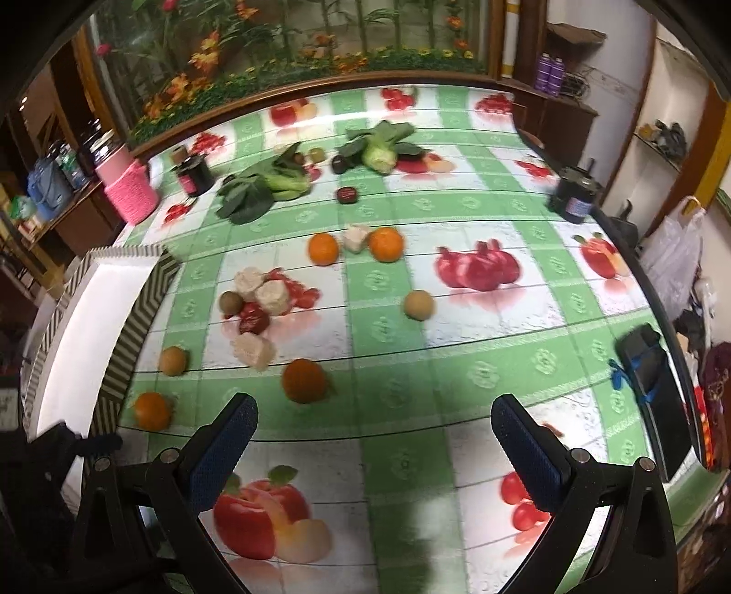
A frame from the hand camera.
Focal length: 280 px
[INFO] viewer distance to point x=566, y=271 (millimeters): 245
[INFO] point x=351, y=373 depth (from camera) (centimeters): 20.6
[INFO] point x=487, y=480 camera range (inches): 6.1
